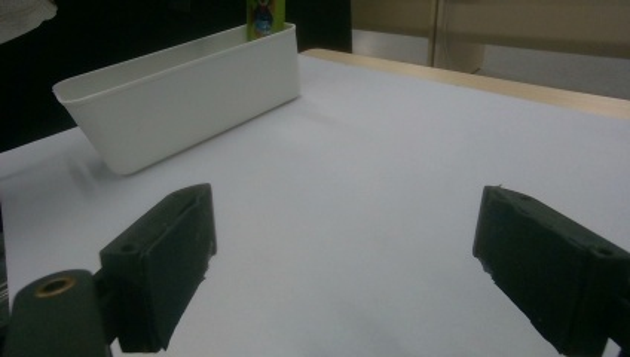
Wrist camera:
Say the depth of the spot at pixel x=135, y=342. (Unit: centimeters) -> I'd say 6.7 cm.
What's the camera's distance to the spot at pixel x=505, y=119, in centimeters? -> The camera is 34.7 cm from the spot at pixel x=505, y=119.
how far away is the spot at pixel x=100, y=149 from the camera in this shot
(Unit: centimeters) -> That's 33.1 cm.
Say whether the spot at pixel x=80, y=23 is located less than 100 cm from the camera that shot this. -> Yep.
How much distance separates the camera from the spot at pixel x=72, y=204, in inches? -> It's about 12.9 in away.
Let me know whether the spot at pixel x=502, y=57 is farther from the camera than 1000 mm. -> Yep.
